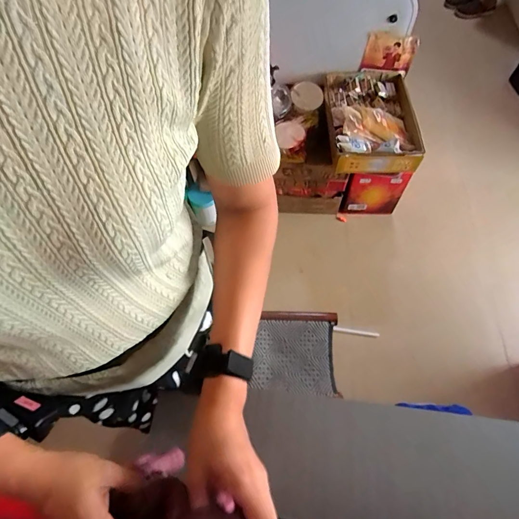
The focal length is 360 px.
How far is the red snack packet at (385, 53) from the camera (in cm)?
141.7
